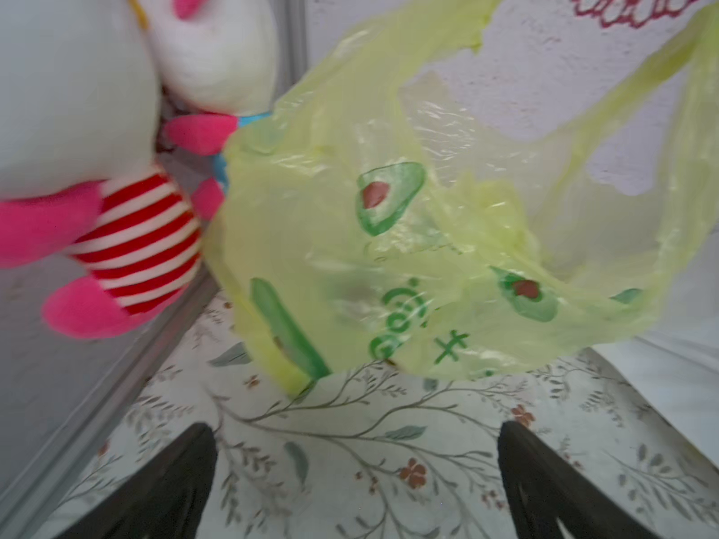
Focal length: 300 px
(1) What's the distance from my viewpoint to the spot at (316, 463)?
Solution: 7.3 in.
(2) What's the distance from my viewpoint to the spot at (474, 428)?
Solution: 7.9 in.
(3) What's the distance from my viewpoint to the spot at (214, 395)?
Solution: 8.3 in.
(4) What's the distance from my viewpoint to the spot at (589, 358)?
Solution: 9.2 in.
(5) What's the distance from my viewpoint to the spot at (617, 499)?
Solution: 6.9 in.
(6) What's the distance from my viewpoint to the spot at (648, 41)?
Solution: 12.9 in.
